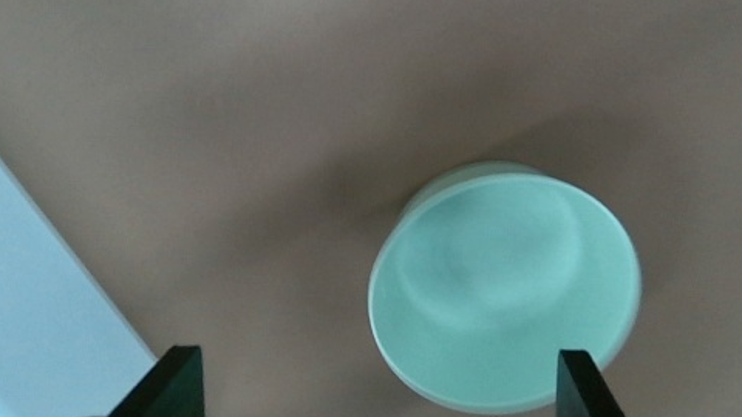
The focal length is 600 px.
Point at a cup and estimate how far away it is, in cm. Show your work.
Position in the image: (503, 269)
Endpoints: (439, 403), (567, 184)
Size in the image = √((567 − 439)² + (403 − 184)²) = 254 px
Actual size ≈ 12.4 cm
Distance from the camera = focal length × actual size ÷ size in the image = 600 × 12.4 ÷ 254 = 29.3 cm
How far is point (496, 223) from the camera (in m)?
0.30
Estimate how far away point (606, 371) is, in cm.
34.4
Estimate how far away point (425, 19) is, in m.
0.27
